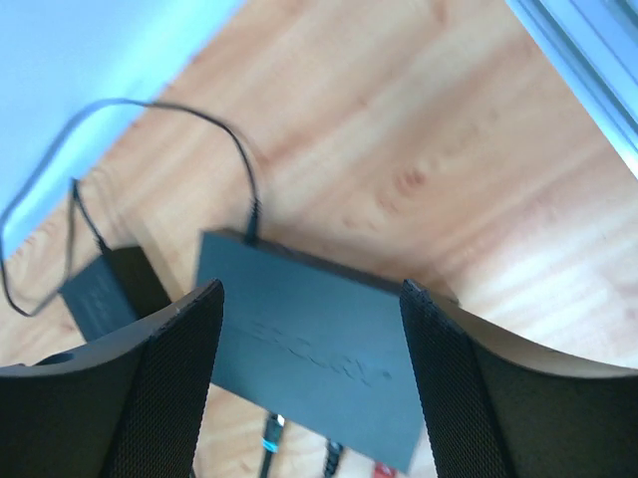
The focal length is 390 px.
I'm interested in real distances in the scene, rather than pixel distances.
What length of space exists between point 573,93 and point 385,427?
198mm

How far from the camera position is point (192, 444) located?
4.40 inches

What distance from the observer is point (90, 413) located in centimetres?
6.1

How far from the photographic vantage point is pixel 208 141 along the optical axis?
25.9 cm

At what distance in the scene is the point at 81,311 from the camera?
10.73 inches

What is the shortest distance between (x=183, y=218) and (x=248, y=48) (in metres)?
0.122

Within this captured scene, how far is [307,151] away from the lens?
0.235 m

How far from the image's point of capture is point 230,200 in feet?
0.849

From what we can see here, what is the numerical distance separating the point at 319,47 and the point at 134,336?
7.69 inches

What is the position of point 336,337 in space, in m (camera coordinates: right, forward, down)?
(0.012, 0.217, 0.056)

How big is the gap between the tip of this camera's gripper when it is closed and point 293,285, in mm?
74

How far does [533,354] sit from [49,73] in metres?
0.279

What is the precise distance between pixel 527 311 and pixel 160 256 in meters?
0.243

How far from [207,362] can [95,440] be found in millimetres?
64

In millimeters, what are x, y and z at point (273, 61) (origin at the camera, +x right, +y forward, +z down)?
(-25, 235, -108)

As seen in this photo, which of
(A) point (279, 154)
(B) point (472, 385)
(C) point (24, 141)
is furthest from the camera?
(C) point (24, 141)

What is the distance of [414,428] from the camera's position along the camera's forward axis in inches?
8.20

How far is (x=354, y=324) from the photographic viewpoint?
0.212m

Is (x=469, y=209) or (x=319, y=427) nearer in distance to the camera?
(x=469, y=209)

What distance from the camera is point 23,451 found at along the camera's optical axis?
0.172 feet

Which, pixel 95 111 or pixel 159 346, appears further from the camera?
pixel 95 111

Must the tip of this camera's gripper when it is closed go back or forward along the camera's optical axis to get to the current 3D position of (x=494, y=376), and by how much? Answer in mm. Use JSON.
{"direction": "back", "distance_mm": 76}

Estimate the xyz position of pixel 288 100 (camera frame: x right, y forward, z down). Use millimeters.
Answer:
(-16, 235, -84)

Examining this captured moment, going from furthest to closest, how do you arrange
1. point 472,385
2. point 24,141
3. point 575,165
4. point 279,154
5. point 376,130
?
1. point 24,141
2. point 279,154
3. point 376,130
4. point 575,165
5. point 472,385

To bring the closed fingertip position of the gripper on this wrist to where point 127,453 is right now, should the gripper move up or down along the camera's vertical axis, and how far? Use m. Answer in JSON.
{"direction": "down", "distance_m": 0.022}

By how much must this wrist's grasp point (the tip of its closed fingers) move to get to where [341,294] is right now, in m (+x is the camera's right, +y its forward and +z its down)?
(0.016, 0.063, 0.011)
